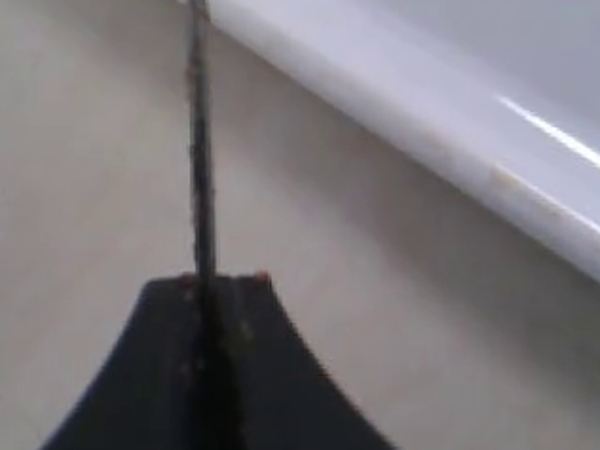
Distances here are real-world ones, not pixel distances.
Distance from point column 112, row 103 to point column 416, row 350? -> 3 in
Estimate the distance between the camera and point column 112, row 103. -> 7 in
Please report the distance between the lens and point column 259, row 111. -> 7 in
